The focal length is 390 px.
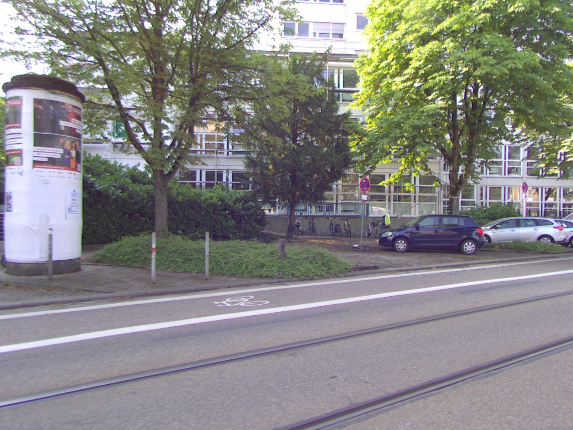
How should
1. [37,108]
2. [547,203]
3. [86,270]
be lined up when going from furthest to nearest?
[547,203]
[37,108]
[86,270]

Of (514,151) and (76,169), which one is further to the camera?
(514,151)

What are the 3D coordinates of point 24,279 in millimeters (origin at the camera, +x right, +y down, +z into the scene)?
(-5473, 1298, 7854)

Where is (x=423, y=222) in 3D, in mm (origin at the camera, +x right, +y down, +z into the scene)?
(5570, 315, 16160)

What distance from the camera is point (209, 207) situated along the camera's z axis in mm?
15746

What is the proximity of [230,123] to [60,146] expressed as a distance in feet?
14.7

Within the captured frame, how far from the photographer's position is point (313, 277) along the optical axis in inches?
367

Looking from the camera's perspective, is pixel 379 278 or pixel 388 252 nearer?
pixel 379 278

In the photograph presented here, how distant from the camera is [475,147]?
18625mm

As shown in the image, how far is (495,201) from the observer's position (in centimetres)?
3216

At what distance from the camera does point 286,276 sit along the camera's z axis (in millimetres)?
9131

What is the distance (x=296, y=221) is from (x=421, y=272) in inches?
606

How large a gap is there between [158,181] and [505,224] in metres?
17.0

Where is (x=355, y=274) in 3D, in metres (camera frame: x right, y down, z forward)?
(1.65, 1.39, 9.52)

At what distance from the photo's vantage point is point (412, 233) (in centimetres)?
1619

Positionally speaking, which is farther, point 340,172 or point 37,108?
point 340,172

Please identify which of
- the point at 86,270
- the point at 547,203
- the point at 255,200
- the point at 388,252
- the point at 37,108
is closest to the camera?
the point at 86,270

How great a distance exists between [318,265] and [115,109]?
20.1 ft

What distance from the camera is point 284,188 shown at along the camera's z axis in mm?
17627

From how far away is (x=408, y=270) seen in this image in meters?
10.4

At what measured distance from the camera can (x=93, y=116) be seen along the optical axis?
8.64 metres

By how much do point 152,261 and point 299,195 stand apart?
9.18 m

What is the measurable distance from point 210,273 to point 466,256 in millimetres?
8828
